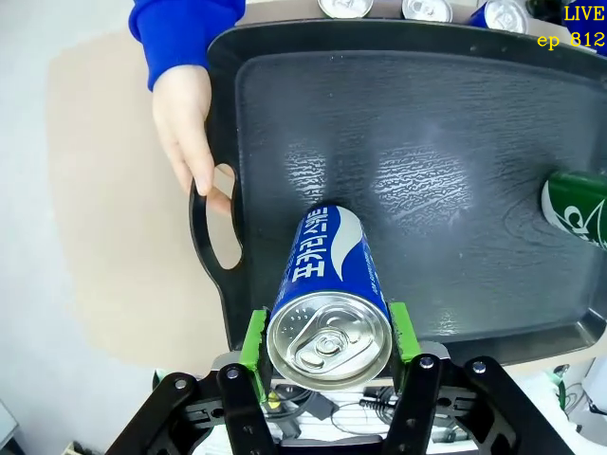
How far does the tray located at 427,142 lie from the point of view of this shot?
about 25.2 centimetres
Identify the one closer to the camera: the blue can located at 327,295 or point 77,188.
the blue can located at 327,295
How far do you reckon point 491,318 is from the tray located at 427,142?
about 17.9 centimetres
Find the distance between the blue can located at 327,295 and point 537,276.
about 26.0 centimetres
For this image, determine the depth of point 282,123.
about 26.2 centimetres
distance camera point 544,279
about 27.2 centimetres
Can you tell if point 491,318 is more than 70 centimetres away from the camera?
no
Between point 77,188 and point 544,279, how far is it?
about 66.6 centimetres
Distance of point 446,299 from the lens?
about 28.8 centimetres
